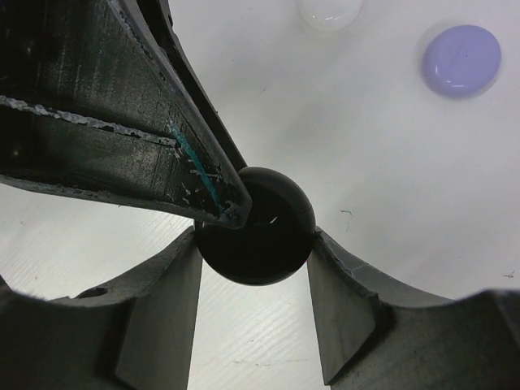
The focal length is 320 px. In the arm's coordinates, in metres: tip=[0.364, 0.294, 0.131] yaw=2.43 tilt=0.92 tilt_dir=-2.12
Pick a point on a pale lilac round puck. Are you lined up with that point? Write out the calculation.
Pale lilac round puck: pixel (461, 61)
Going straight down, the gripper lands at: (256, 231)
Gap right in the picture ≈ 0.125 m
Gap up in the picture ≈ 0.111 m
Picture right, in the arm's axes = (cos(yaw), sin(yaw)) = (cos(2.43), sin(2.43)) = (-0.757, 0.653)
Picture up, in the arm's axes = (-sin(yaw), cos(yaw)) = (-0.653, -0.757)
Move = gap right · picture right + gap up · picture up = 0.125 · (-0.757, 0.653) + 0.111 · (-0.653, -0.757) = (-0.167, -0.002) m
Goal = tip + move = (0.364, 0.294) + (-0.167, -0.002) = (0.197, 0.292) m
Distance to move = √((-0.167)² + (-0.002)²) = 0.167 m
Lined up (within 0.02 m)? 0.167 ≥ 0.02, so no
